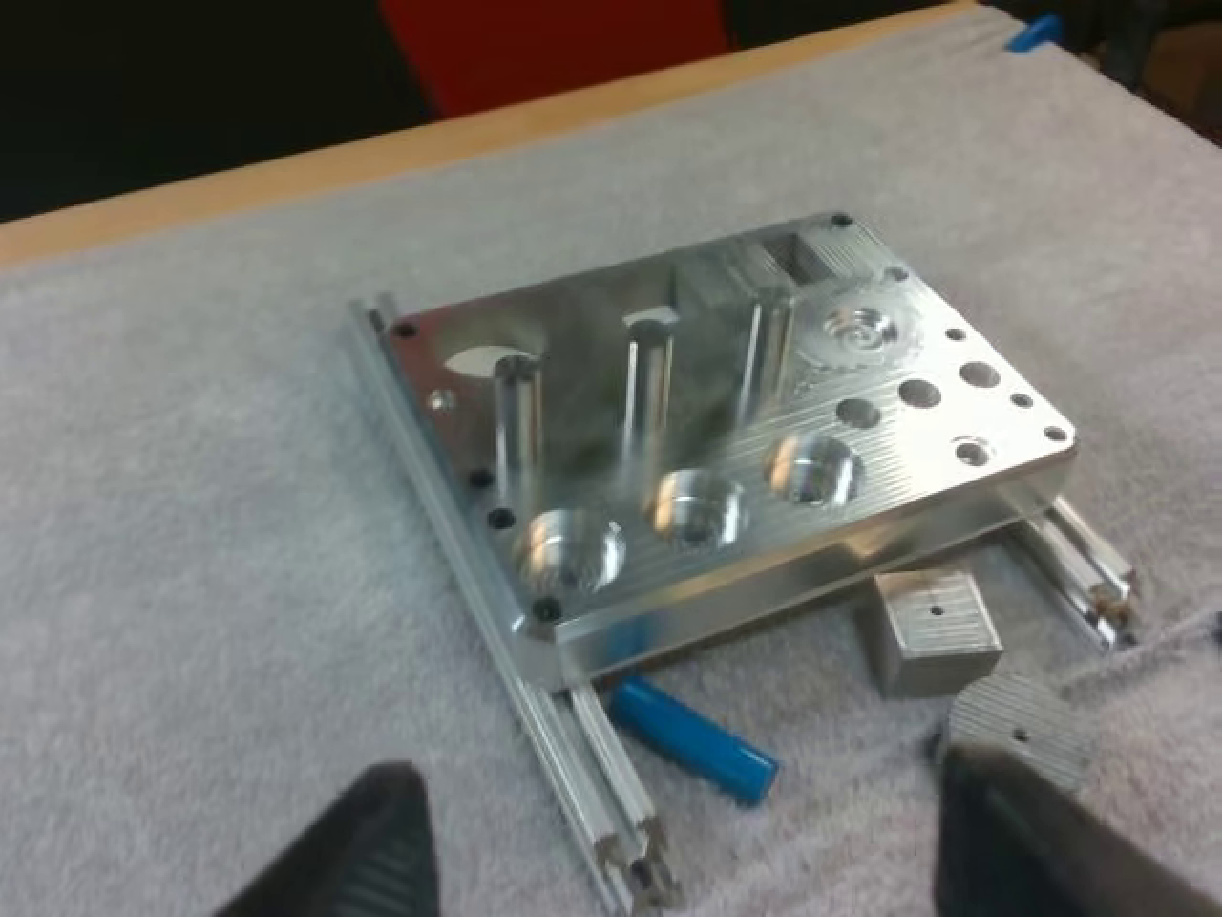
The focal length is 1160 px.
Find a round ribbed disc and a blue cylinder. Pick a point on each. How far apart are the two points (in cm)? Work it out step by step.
Round ribbed disc: at (1007, 711), depth ≈ 41.9 cm
Blue cylinder: at (652, 715), depth ≈ 42.8 cm
Difference across the image ≈ 12.7 cm
Depth difference = 42.8 - 41.9 = 0.9 cm
Distance = sqrt(difference across the image^2 + depth difference^2) = sqrt(12.7^2 + 0.9^2) = 12.7 cm
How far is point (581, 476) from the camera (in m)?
0.45
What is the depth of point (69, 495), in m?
0.51
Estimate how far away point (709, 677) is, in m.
0.46
